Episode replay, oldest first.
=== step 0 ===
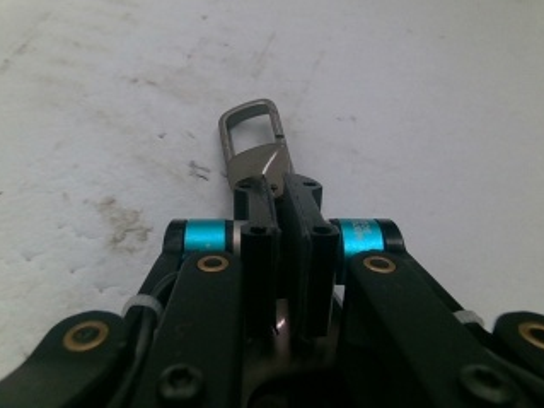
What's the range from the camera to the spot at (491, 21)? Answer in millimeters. 178 millimetres, roughly.
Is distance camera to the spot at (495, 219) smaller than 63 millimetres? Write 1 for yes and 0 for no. 0
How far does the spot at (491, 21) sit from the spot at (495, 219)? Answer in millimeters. Around 107 millimetres, point to point.
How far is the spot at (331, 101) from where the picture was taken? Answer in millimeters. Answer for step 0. Approximately 147 millimetres.
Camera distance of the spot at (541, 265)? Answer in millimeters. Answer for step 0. Maybe 120 millimetres.
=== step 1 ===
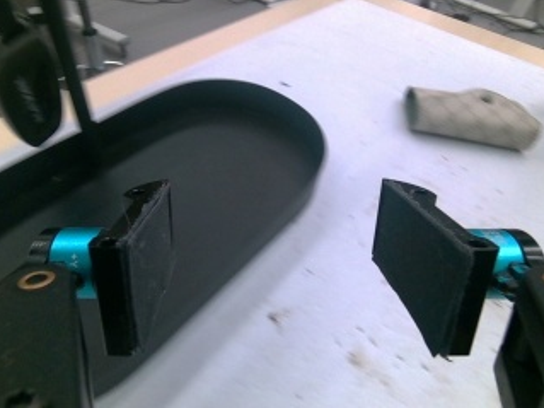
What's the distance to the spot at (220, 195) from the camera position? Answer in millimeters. That's 276 millimetres.
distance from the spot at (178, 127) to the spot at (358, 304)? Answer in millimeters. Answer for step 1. They're about 206 millimetres apart.
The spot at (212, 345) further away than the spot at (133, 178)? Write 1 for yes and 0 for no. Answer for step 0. 0
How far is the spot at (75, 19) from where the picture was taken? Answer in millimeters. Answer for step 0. Estimated at 161 millimetres.
